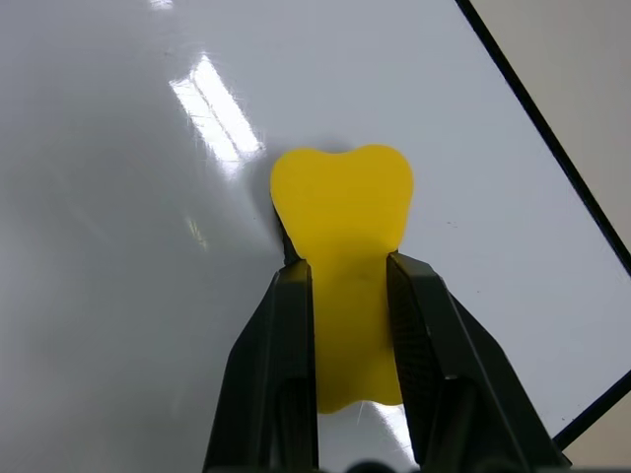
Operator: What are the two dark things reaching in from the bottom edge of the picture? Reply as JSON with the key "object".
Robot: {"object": "gripper fingers"}
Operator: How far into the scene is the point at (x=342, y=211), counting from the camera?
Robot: Close to 9.7 centimetres.
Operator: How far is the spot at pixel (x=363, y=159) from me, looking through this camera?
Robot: That's 9.9 centimetres.
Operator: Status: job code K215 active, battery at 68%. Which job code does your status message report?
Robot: K215
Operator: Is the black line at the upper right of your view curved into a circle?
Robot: No, it's straight.
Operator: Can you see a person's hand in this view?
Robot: No, none is visible.
